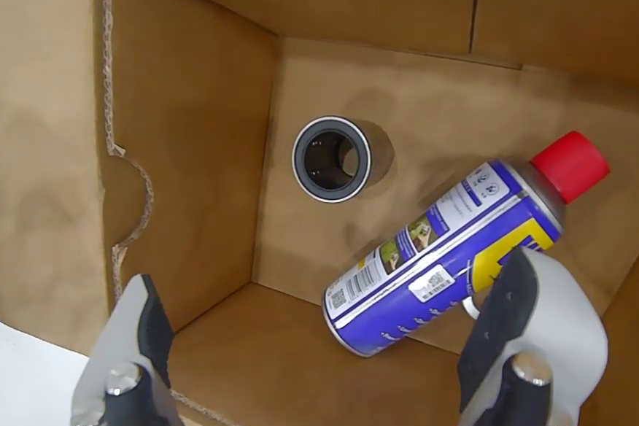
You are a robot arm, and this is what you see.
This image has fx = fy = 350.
In a horizontally mirrored copy of this shot, the red cap near <572, 165> sits on which side of the short metal cylinder near <339, 157>, left or right?
[A] left
[B] right
-> A
One statement says the red cap near <572, 165> is right of the image centre; another says it is left. Which should be accepted, the second or the first?
[A] the second
[B] the first
-> B
